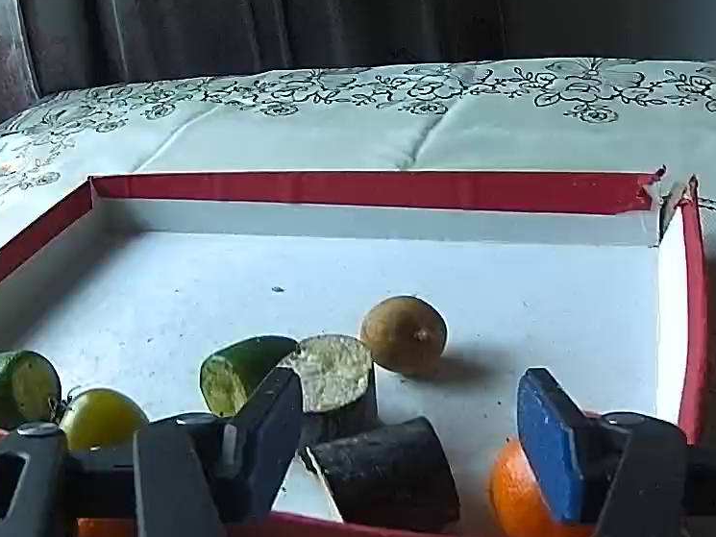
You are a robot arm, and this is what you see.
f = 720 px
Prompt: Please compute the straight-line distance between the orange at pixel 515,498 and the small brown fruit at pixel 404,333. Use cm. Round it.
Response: Approximately 9 cm.

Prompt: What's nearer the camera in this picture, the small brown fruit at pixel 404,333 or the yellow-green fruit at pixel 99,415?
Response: That's the yellow-green fruit.

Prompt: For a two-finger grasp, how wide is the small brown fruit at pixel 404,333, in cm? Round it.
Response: That'd be about 3 cm.

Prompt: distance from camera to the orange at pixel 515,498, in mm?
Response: It's about 174 mm away.

